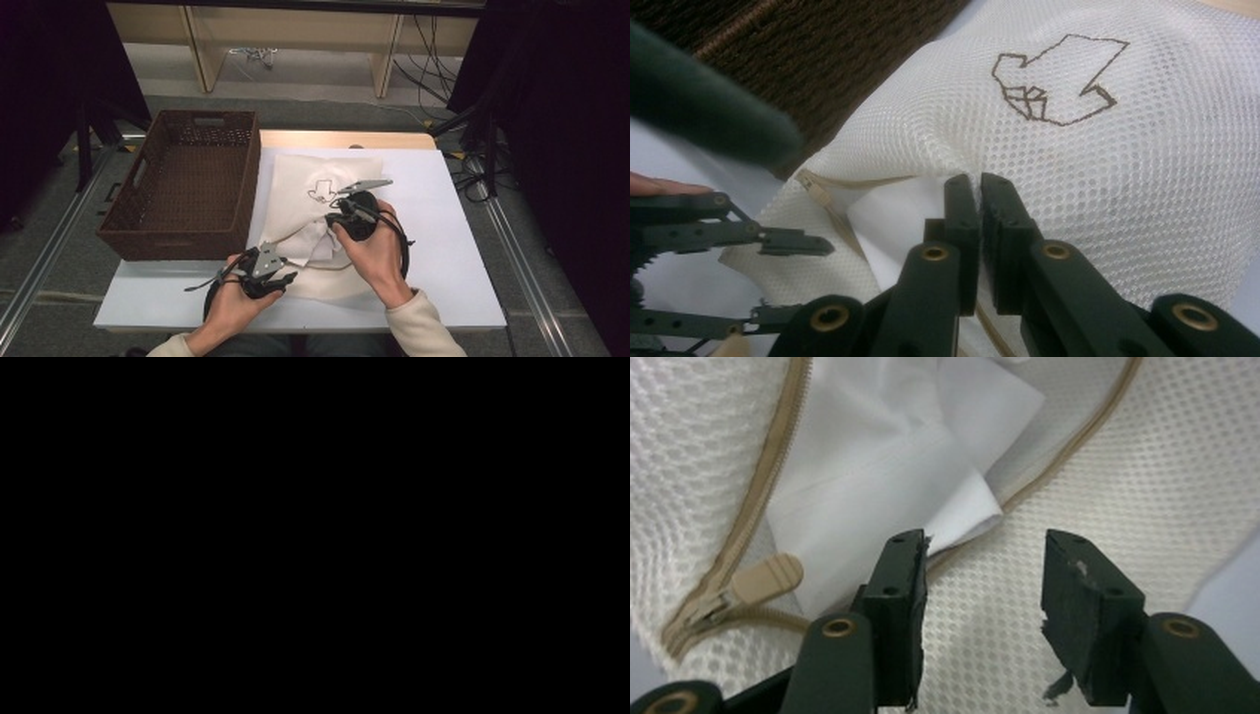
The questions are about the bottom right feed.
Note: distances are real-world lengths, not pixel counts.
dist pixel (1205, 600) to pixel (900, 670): 4.3 in
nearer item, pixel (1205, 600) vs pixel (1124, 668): pixel (1124, 668)
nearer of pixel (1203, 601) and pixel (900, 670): pixel (900, 670)
